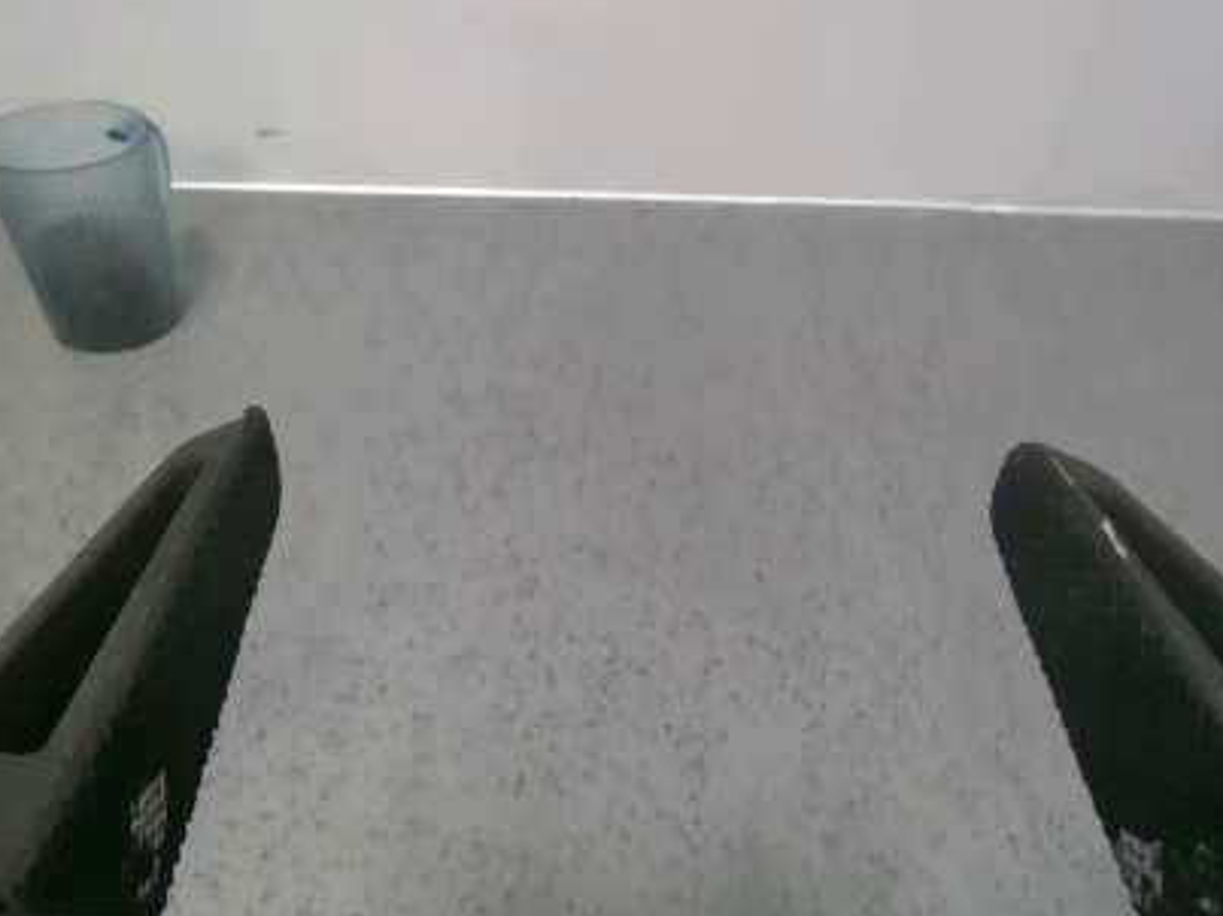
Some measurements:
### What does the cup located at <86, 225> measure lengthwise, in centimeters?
Approx. 13.2cm.

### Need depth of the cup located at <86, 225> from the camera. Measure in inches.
Approx. 19.3in.

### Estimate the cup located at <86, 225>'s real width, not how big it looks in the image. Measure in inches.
Approx. 3.2in.

